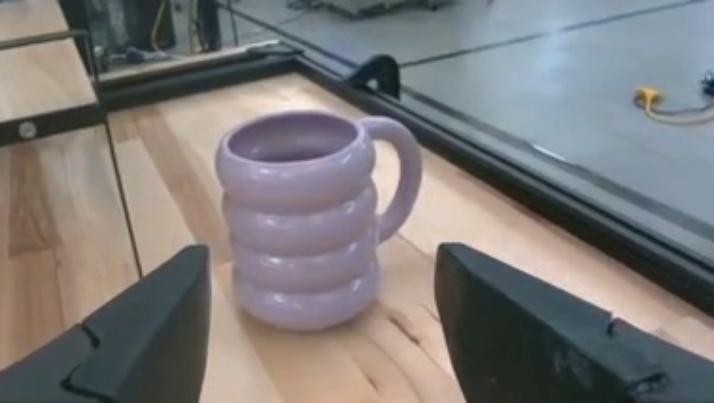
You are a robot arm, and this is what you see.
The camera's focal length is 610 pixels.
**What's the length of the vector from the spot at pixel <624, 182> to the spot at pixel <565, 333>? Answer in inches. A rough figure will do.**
approx 94 inches

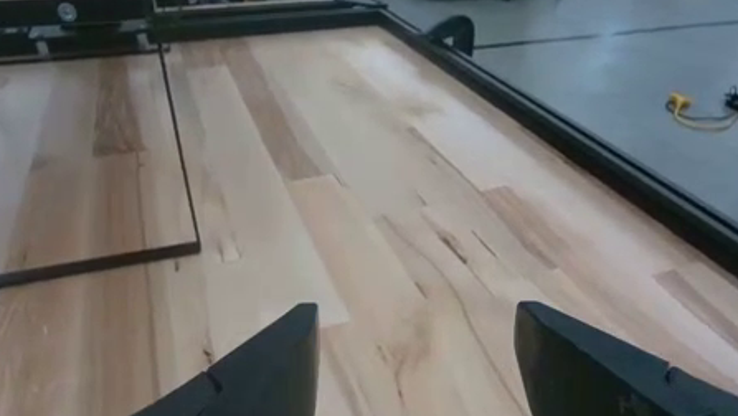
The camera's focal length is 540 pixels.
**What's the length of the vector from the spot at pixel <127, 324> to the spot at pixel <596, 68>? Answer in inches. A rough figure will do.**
approx 133 inches

